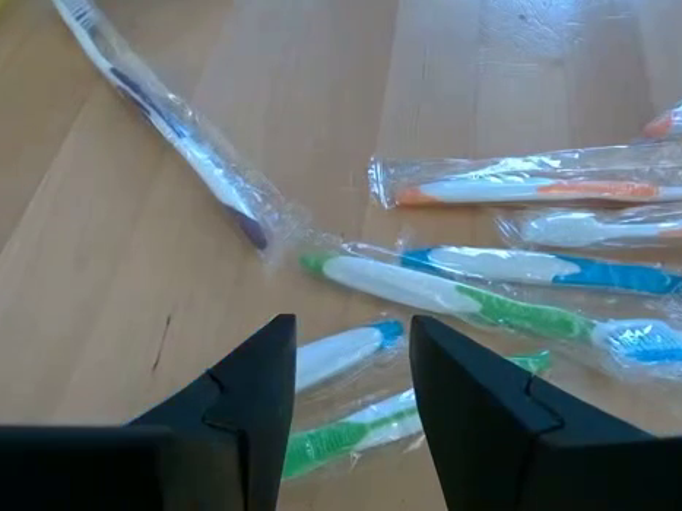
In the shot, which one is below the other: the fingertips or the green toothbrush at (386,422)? the green toothbrush at (386,422)
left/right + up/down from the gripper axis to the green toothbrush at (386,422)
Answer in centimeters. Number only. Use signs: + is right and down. +1.6, +5.1
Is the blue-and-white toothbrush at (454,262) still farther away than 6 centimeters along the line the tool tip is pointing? yes
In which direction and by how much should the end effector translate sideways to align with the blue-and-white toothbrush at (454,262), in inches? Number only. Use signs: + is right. +1.9
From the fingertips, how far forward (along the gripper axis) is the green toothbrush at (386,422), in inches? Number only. 1.2
